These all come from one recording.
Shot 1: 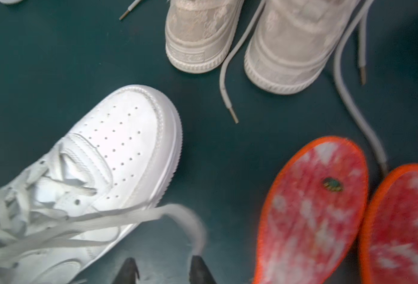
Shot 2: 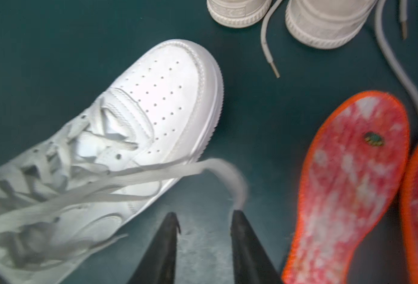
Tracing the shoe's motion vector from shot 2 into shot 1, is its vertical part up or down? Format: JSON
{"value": "down"}
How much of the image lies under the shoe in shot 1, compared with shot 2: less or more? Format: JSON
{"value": "less"}
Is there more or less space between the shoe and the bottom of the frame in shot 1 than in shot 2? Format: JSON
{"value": "less"}
